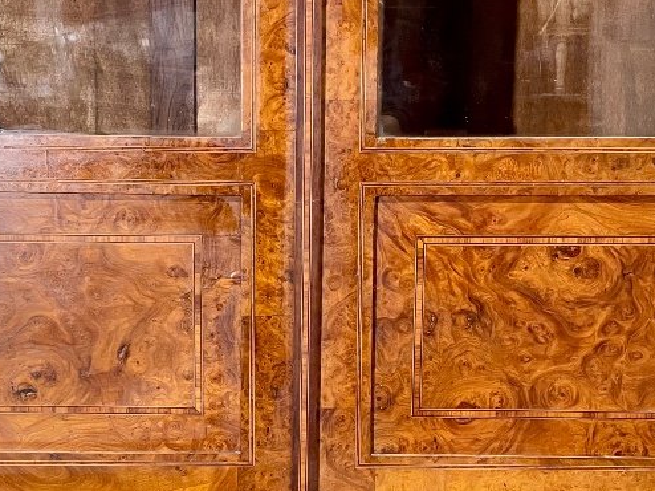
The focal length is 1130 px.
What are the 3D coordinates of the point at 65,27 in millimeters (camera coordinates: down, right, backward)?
(-237, -287, -1253)

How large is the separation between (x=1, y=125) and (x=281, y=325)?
1.22 ft

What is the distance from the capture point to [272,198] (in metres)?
1.22

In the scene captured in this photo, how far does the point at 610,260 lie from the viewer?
1.24 m

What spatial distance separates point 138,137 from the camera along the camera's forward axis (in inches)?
47.8

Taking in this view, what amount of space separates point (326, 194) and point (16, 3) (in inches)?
15.6

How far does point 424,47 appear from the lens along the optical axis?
124 cm

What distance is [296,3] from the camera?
3.94 ft

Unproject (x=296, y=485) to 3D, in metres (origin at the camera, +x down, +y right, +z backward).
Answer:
(0.27, -0.03, -1.25)

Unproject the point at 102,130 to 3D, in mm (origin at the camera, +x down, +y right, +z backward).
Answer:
(-123, -243, -1228)

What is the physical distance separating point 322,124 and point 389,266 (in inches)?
6.6

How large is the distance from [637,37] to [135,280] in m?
0.60

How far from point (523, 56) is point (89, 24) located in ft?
1.55

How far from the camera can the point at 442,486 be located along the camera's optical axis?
1253 millimetres

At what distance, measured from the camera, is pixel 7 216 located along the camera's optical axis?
47.8 inches

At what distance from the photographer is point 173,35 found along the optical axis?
124cm

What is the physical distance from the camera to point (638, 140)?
1225 millimetres

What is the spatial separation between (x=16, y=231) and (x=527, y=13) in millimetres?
597
